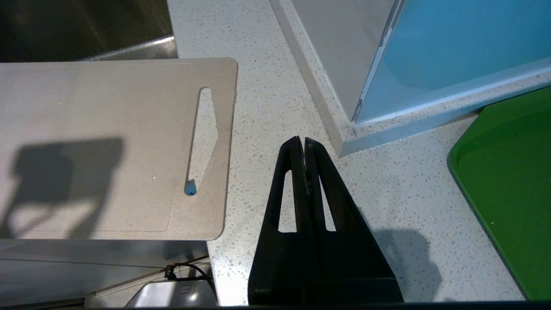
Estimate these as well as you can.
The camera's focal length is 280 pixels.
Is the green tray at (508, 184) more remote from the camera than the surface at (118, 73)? no
